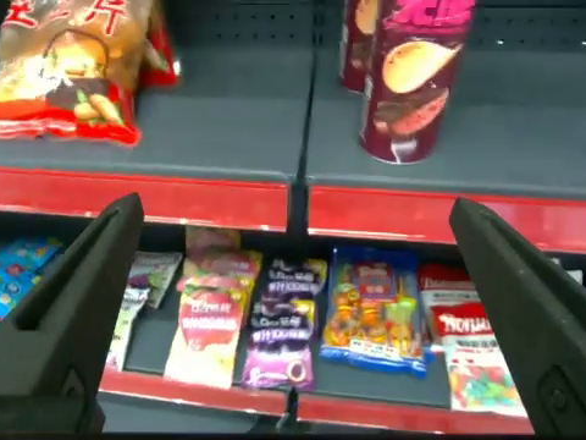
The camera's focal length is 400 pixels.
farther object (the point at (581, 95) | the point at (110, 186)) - The point at (581, 95)
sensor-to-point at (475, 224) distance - 12 cm
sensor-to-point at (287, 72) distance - 48 cm
